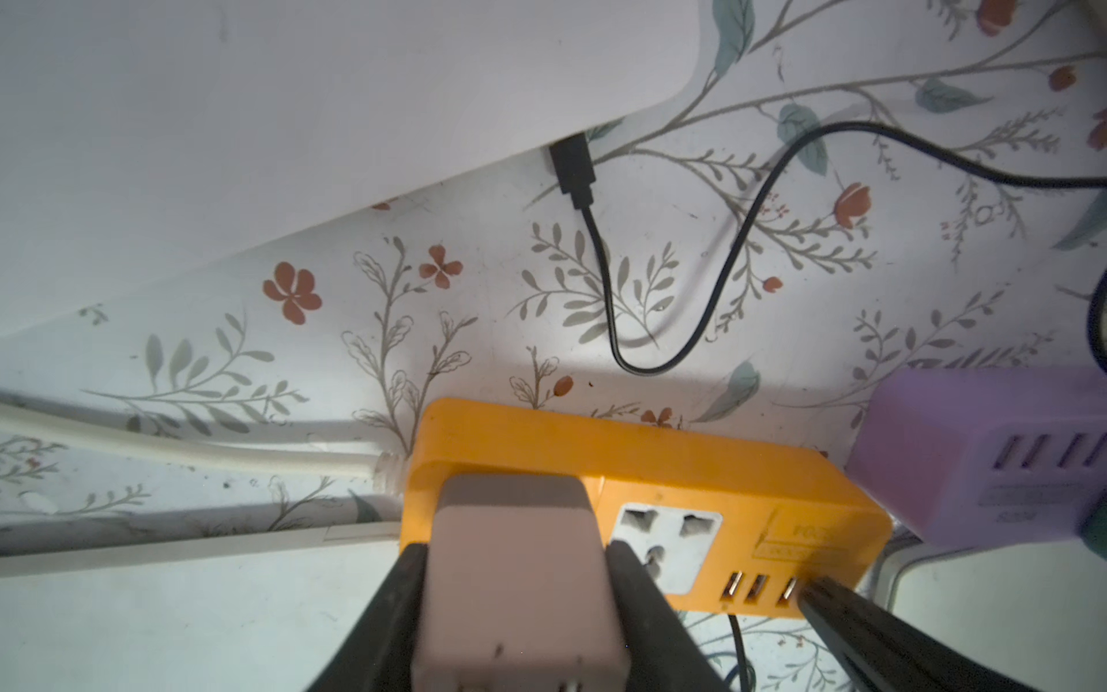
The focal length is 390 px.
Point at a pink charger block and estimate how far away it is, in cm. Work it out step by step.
Location: (978, 455)
Edge pixels: (975, 369), (978, 546)
Apparent size = sqrt((978 - 975)^2 + (546 - 369)^2) = 177 px
True size: about 5.5 cm
Distance = focal length * true size / apparent size = 390 * 5.5 / 177 = 12.1 cm
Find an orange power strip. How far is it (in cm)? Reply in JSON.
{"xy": [740, 517], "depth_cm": 11.4}
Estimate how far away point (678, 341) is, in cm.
12.3
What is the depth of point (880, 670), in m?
0.10
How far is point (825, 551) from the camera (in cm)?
12.0
